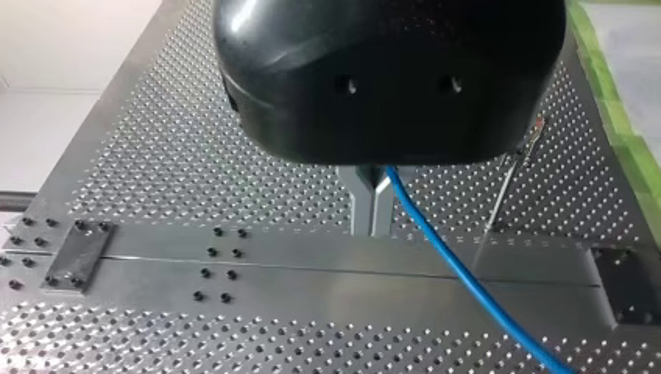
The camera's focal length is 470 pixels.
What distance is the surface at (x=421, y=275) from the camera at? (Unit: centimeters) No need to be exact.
Close to 54 cm.
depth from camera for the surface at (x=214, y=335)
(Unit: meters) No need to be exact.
I'd say 0.50 m.
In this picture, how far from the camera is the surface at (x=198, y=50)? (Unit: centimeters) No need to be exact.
Its depth is about 86 cm.
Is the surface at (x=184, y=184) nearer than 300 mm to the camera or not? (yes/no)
no
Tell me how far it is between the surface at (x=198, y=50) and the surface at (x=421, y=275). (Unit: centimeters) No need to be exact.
Roughly 59 cm in a straight line.
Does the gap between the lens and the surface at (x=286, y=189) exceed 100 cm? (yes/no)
no
